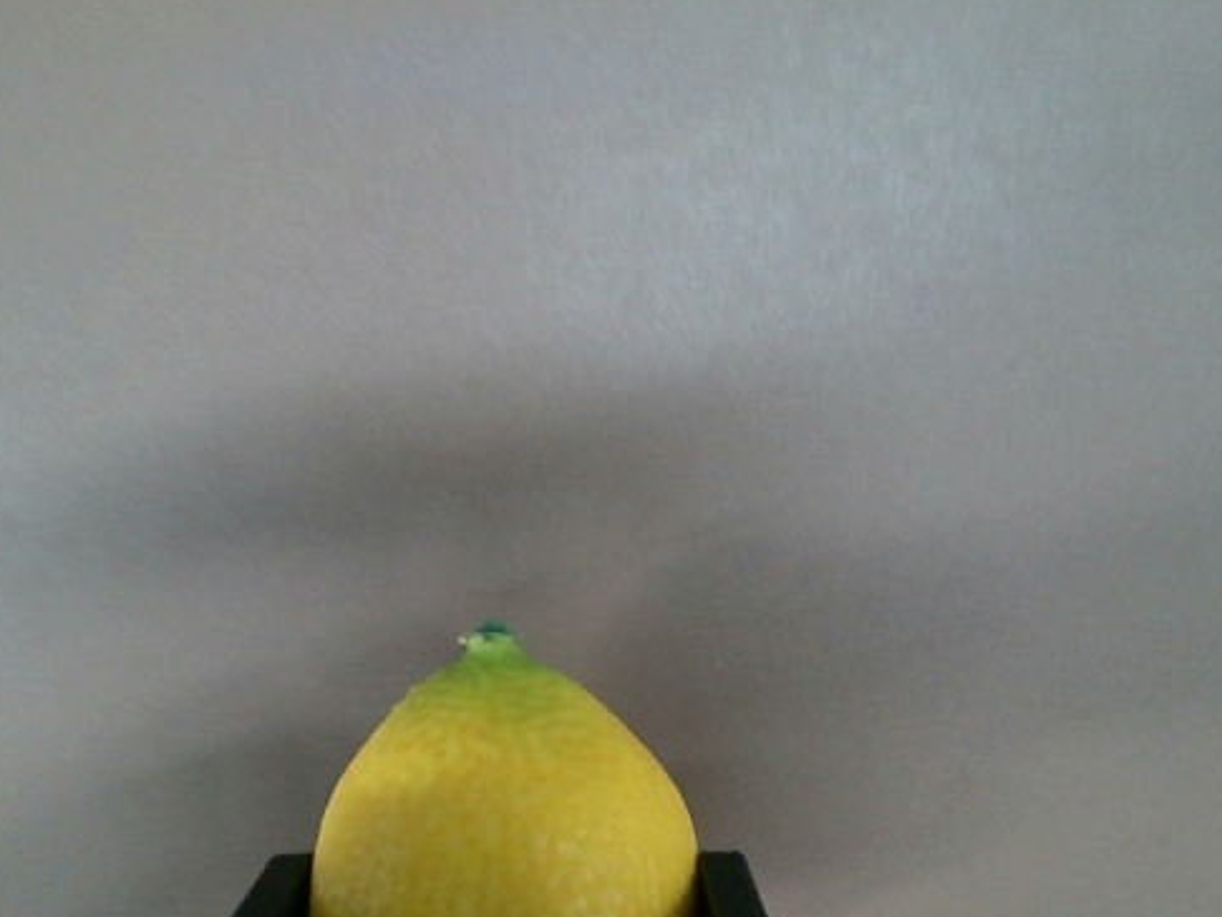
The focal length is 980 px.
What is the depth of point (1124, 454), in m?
0.19
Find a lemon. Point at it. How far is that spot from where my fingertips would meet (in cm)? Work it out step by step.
Where the fingertips would meet: pixel (509, 890), depth ≈ 16.4 cm
Lemon: pixel (502, 890), depth ≈ 11.8 cm
Ahead = object depth - fingertip depth = 11.8 - 16.4 = -4.6 cm
Right of the fingertips ≈ 0.2 cm
Down from the fingertips ≈ -1.7 cm
Straight-line distance = √(ahead² + right² + down²) = √((-4.6)² + 0.2² + (-1.7)²) = 4.9 cm
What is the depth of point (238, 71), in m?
0.18
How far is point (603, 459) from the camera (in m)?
0.19
